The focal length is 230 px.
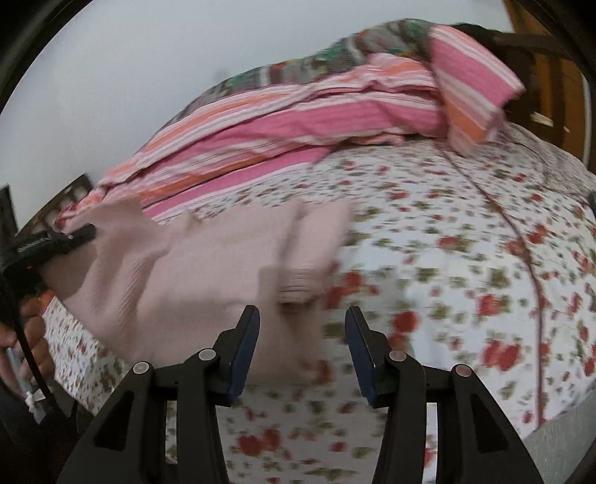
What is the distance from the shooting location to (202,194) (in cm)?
51.2

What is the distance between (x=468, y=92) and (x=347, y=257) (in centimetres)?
38.1

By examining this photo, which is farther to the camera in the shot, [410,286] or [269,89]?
[269,89]

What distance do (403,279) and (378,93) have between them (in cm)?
43.4

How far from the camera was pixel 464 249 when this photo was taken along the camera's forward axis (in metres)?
0.166

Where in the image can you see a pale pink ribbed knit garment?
[209, 268]

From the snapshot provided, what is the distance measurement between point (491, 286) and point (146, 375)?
0.217 meters

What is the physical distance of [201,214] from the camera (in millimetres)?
456

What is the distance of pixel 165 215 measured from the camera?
521 millimetres

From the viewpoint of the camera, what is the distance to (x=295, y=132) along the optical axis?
0.447 metres

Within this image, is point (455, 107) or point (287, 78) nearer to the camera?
point (455, 107)

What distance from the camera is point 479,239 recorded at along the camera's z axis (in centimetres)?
16.7

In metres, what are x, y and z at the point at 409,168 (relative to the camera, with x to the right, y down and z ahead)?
(0.175, -0.140, 0.330)

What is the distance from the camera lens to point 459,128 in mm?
309

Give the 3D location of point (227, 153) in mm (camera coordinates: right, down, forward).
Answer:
(-181, -241, 495)

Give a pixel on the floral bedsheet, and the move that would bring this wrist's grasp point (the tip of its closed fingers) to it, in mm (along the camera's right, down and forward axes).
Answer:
(466, 261), offset (135, -30, 27)

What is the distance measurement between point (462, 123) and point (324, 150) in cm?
31.2

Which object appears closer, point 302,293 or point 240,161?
point 302,293

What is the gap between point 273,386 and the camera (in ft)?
0.497
